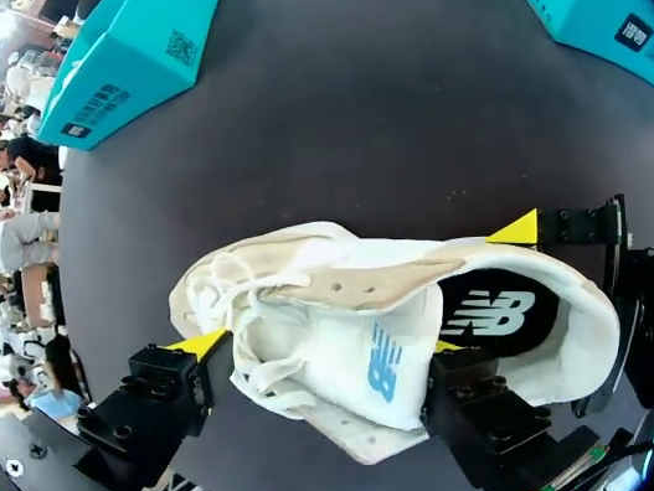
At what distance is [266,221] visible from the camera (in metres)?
0.216

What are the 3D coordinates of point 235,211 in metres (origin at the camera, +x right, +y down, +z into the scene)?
(-0.083, -0.030, 0.225)

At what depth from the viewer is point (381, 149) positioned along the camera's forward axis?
0.610 ft

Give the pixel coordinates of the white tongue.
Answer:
[354,357]

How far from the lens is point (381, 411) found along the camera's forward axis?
87 millimetres

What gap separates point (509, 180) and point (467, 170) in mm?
36

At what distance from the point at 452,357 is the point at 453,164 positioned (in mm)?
145

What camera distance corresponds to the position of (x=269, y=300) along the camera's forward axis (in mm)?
108

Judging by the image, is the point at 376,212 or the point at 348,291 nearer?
the point at 348,291

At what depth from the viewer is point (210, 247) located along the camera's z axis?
0.235 metres

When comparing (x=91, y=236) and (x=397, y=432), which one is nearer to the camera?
(x=397, y=432)

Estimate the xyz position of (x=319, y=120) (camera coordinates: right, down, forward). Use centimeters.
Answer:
(-0.5, -10.3, 20.0)

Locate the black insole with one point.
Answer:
(503, 315)

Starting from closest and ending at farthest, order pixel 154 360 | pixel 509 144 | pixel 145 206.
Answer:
pixel 154 360
pixel 509 144
pixel 145 206

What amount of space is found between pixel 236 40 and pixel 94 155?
1.197ft

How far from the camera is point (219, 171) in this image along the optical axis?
0.757 feet

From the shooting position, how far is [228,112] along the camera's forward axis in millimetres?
227

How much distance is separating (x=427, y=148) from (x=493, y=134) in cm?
5.7

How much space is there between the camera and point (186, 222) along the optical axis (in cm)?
24.5
